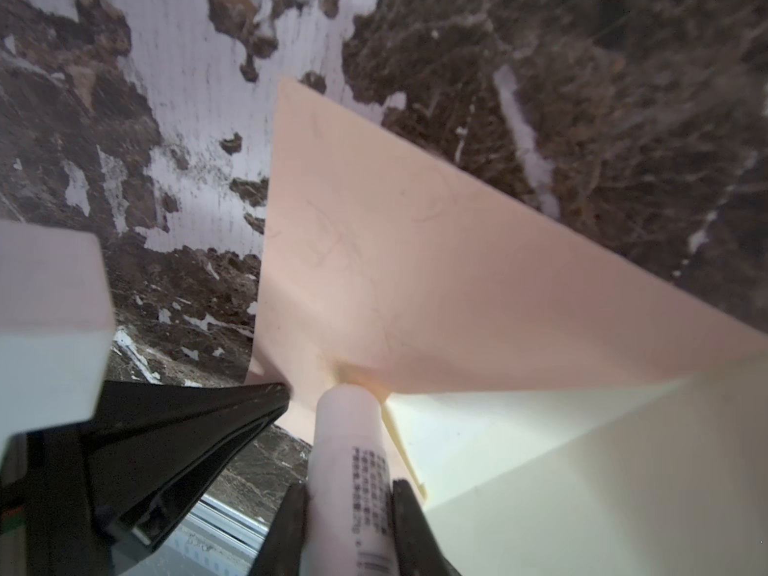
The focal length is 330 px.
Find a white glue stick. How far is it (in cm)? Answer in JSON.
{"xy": [349, 525], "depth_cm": 7.8}
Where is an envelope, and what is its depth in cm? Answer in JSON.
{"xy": [526, 397], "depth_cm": 11.9}
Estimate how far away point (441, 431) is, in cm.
14.2
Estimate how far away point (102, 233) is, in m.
0.161
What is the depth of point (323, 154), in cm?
10.8
